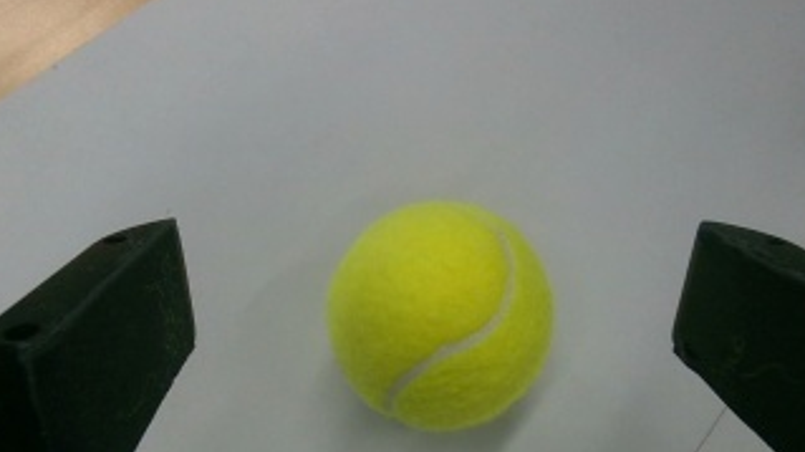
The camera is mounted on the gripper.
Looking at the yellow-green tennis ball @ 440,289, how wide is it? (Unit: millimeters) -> 60 mm.
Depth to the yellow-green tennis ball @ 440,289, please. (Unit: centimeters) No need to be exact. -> 13 cm.
